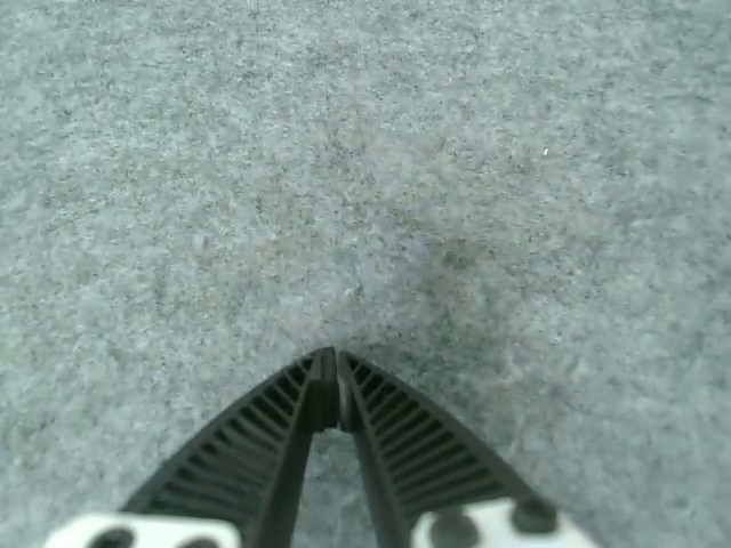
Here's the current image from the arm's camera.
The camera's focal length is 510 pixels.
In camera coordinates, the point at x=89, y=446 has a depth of 15.3 centimetres.
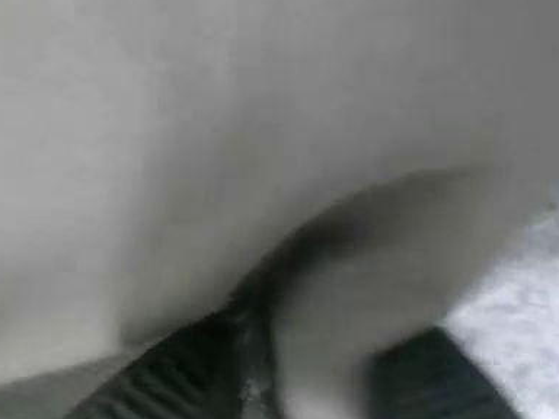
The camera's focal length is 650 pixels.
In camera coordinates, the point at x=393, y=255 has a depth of 11.6 centimetres.
